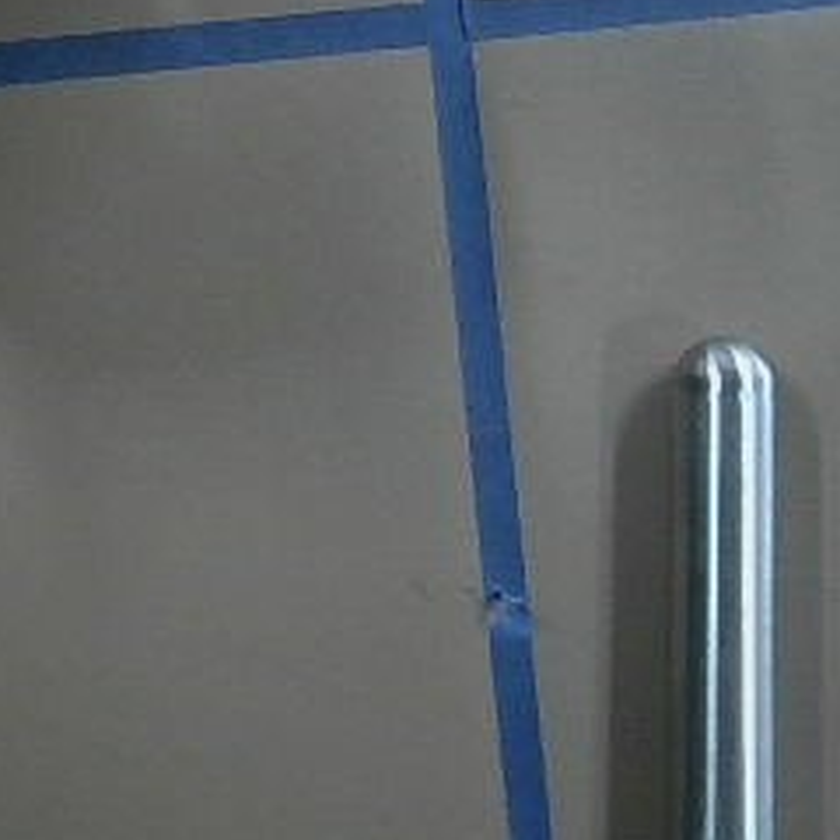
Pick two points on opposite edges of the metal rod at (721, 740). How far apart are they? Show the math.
True span ≈ 2.0 cm
Edges: (680, 740), (771, 740)
Span in the image = 771 - 680 = 91 px
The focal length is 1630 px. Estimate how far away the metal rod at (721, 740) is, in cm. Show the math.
Distance = focal length × true span / span in the image = 1630 × 2.0 / 91 = 35.8 cm
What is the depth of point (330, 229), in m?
0.366
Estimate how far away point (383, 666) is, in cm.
36.9
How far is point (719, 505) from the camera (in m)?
0.354
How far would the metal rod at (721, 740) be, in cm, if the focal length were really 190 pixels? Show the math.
Distance = focal length × true span / span in the image = 190 × 2.0 / 91 = 4.2 cm
